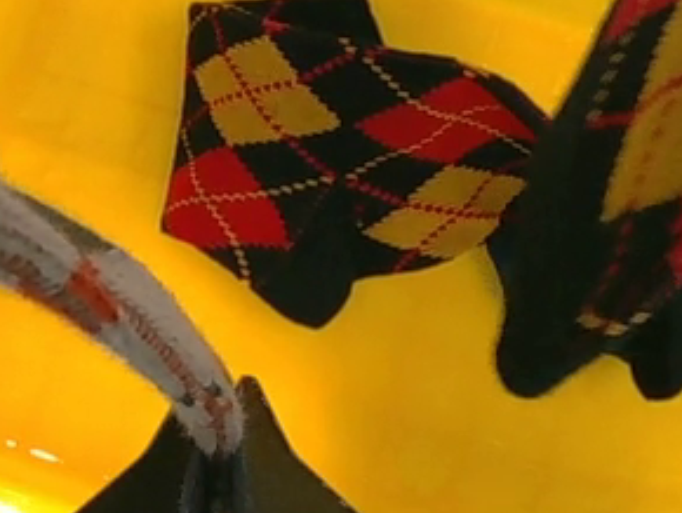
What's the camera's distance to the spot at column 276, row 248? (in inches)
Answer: 11.2
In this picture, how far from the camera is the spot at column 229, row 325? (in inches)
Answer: 12.1
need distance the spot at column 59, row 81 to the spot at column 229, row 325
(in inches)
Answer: 4.3
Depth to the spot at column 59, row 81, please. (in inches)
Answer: 12.9
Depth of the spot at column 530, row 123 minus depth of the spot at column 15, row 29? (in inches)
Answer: -1.8
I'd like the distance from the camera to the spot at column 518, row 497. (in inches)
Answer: 12.0
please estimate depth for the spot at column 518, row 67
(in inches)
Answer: 13.8
